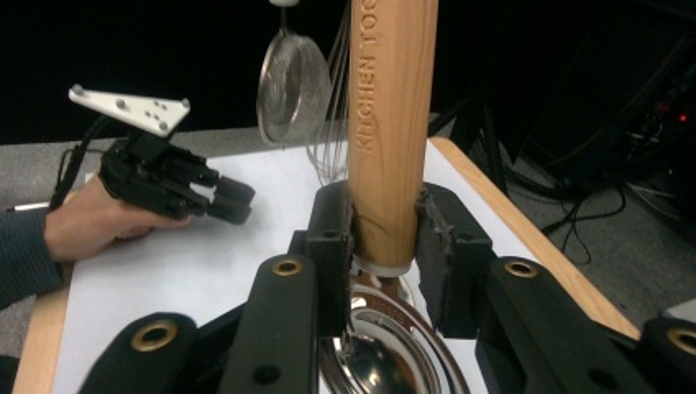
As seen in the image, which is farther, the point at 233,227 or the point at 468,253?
the point at 233,227

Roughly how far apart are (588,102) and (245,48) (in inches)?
49.03

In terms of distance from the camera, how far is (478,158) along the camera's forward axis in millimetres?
1604

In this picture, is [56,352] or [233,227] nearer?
[56,352]

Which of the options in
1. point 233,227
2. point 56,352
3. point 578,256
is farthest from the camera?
point 578,256

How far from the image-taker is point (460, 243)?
0.07 meters

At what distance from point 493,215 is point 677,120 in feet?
5.11

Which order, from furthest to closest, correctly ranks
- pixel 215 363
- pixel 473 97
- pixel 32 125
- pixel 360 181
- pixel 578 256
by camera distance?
pixel 473 97 > pixel 578 256 > pixel 32 125 > pixel 360 181 > pixel 215 363

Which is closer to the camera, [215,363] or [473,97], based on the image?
[215,363]

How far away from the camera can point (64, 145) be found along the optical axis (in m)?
1.43

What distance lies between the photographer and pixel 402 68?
8.5cm

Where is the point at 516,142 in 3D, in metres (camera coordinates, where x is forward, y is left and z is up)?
(1.456, -0.696, 0.228)

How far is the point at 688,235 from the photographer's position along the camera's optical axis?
1.44m

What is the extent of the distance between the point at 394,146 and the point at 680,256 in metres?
1.80

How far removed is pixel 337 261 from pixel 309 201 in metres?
0.39

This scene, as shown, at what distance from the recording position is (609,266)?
1.27 metres

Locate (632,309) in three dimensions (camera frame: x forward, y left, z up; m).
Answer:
(1.151, -0.932, -0.365)

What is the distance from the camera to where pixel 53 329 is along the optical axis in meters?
0.32

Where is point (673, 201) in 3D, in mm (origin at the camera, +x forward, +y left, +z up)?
(1562, -1446, -16)

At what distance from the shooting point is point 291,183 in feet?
1.58

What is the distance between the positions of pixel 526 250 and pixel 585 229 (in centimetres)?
120.6

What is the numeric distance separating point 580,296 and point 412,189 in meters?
0.43

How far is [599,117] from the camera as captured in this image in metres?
1.30
